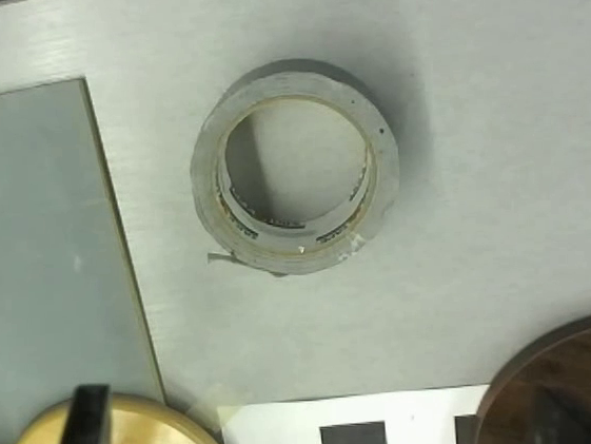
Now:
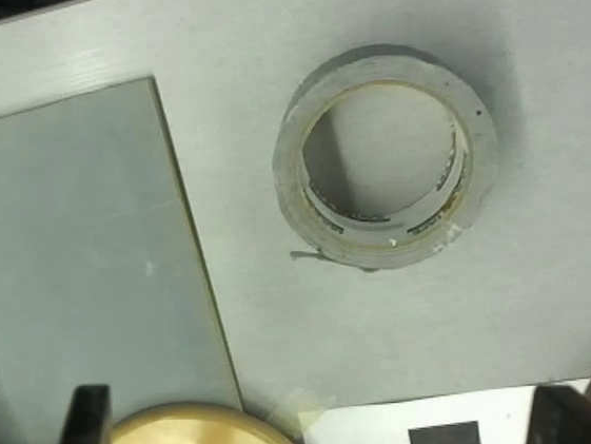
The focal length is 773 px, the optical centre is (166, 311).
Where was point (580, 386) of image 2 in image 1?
[481, 391]
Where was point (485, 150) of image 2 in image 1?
[387, 166]
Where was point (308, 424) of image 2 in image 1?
[225, 418]
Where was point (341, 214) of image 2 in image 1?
[259, 219]
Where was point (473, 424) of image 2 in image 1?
[380, 424]
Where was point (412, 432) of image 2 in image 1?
[323, 430]
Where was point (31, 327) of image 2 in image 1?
out of view
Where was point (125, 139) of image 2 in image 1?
[56, 137]
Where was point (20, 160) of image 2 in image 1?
out of view
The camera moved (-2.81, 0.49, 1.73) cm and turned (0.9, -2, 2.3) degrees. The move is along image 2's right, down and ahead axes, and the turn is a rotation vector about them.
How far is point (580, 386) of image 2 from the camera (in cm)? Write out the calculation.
Match in image 1: (481, 391)
Lens distortion: small
With the camera's turn undone = (481, 391) rotated by (-0.9, 2, -2.3) degrees = (517, 391)
Parallax in x = 517 − 580 = -63 px
Pixels from centre = 517 − 166 = 351 px
Depth = (focal length × move right − pixels from centre × move ahead) / parallax = (773 × (-2.81) − 351 × 1.73) / (-63) = (-2172.13 − 607.23) / (-63) = -2779.36 / (-63) = 44.1 cm
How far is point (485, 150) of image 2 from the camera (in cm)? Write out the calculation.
Match in image 1: (387, 166)
Lens distortion: small
With the camera's turn undone = (387, 166) rotated by (-0.9, 2, -2.3) degrees = (410, 168)
Parallax in x = 410 − 485 = -75 px
Pixels from centre = 410 − 166 = 244 px
Depth = (focal length × move right − pixels from centre × move ahead) / parallax = (773 × (-2.81) − 244 × 1.73) / (-75) = (-2172.13 − 422.12) / (-75) = -2594.25 / (-75) = 34.6 cm
